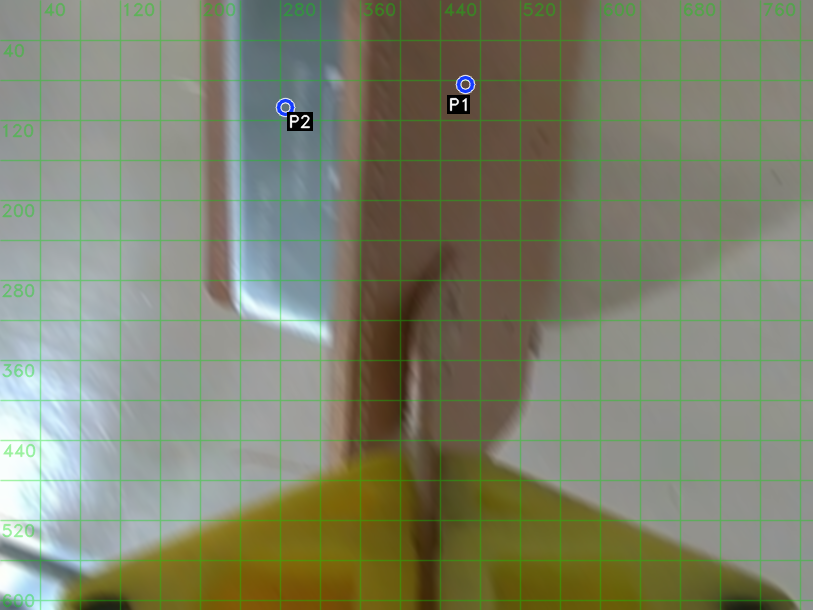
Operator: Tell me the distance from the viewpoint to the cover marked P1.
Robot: I'd say 0.117 m.
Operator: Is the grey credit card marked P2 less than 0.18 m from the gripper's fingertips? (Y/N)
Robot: Y
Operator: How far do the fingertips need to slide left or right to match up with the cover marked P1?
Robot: Roughly 0.005 m to the right for the cover marked P1.
